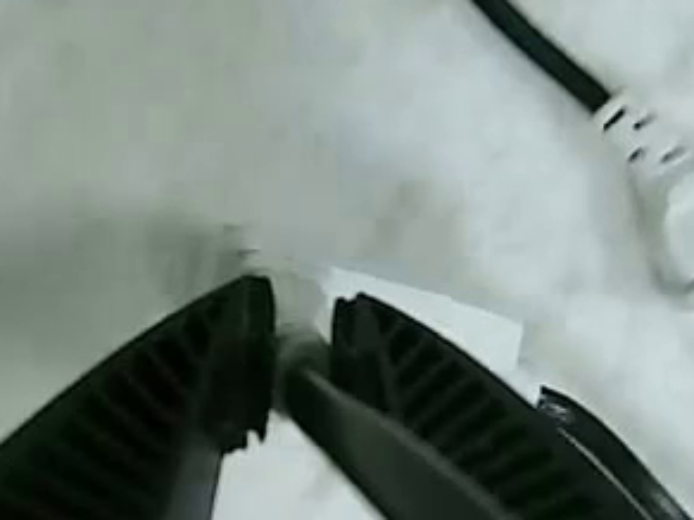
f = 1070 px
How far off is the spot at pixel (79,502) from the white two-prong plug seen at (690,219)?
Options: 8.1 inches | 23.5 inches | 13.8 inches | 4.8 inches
4.8 inches

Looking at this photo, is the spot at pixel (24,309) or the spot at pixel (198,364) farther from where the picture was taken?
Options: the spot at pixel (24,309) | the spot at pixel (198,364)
the spot at pixel (24,309)

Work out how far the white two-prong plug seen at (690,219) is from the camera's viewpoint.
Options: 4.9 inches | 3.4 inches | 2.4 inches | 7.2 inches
7.2 inches

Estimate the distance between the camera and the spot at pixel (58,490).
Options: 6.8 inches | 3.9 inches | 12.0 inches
3.9 inches

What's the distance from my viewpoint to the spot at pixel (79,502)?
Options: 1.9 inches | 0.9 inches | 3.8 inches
3.8 inches

